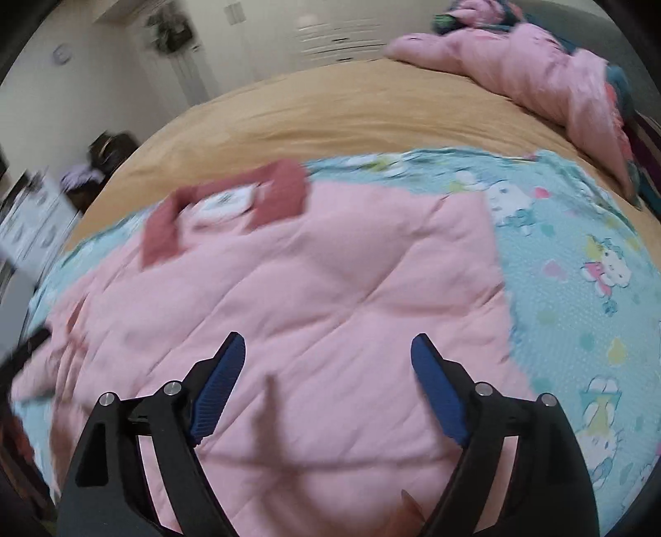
Q1. The spot at pixel 398,295: less than 28 cm from camera? (yes/no)
A1. yes

Q2. Can you tell if the spot at pixel 283,209 is more than 10 cm away from the camera? (yes/no)
A2. yes

Q3. Need depth of the spot at pixel 224,70 from the camera.
A3. ~162.6 cm

Q4. Distance of the spot at pixel 123,184 from the lens?
A4. ~60.3 cm

Q5. Does the spot at pixel 470,216 fall at a range of less than 7 cm from the camera? (yes/no)
A5. no

Q6. Judging from the image, how far is the spot at pixel 123,184 from the spot at pixel 398,295?
A6. ~90.7 cm

